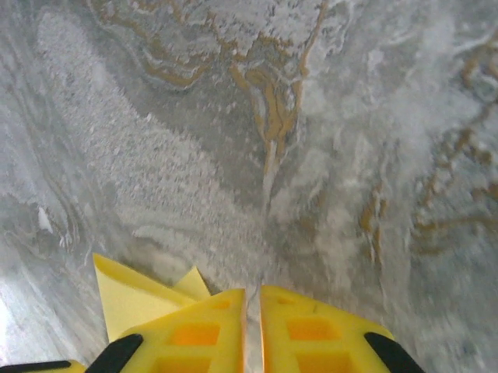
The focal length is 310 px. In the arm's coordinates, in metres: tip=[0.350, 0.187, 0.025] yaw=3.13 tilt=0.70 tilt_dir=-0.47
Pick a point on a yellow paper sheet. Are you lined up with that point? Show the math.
Yellow paper sheet: at (134, 298)
Spot straight below the gripper: (270, 289)
Offset right in the image ≈ -0.077 m
Offset up in the image ≈ -0.026 m
Image right, in the arm's axes = (cos(yaw), sin(yaw)) = (cos(3.13), sin(3.13)) = (-1.000, 0.012)
Image up, in the arm's axes = (-sin(yaw), cos(yaw)) = (-0.012, -1.000)
Move = offset right × image right + offset up × image up = -0.077 × (-1.000, 0.012) + (-0.026) × (-0.012, -1.000) = (0.077, 0.025) m
Goal = tip + move = (0.350, 0.187) + (0.077, 0.025) = (0.427, 0.212) m
Distance to move = √(0.077² + 0.025²) = 0.081 m
Lined up (within 0.02 m)? 0.081 ≥ 0.02, so no
